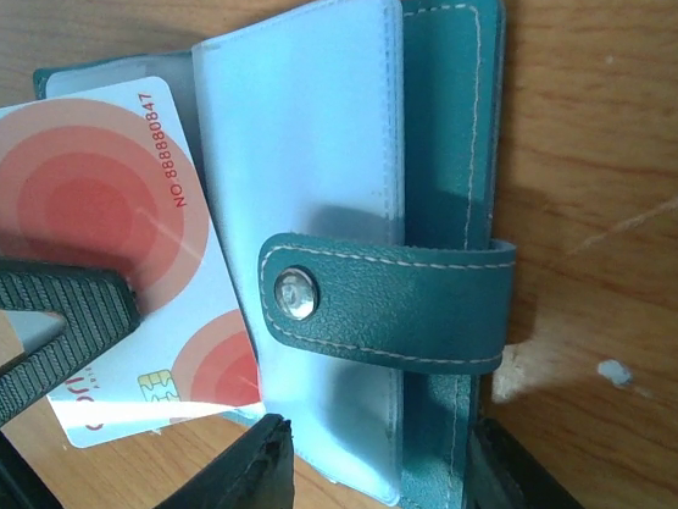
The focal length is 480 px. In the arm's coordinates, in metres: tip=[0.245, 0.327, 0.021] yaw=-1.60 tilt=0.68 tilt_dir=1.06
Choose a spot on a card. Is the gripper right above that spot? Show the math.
Card: at (95, 186)
Going straight down, the gripper lands at: (386, 437)
Error right in the picture ≈ -0.067 m
Error up in the picture ≈ 0.050 m
Picture right, in the arm's axes = (cos(yaw), sin(yaw)) = (cos(-1.60), sin(-1.60)) = (-0.029, -1.000)
Picture up, in the arm's axes = (-sin(yaw), cos(yaw)) = (1.000, -0.029)
Move = error right × picture right + error up × picture up = -0.067 × (-0.029, -1.000) + 0.050 × (1.000, -0.029) = (0.052, 0.066) m
Goal = tip + move = (0.245, 0.327) + (0.052, 0.066) = (0.297, 0.393) m
Distance to move = √(0.052² + 0.066²) = 0.084 m
Lined up (within 0.02 m)? 0.084 ≥ 0.02, so no
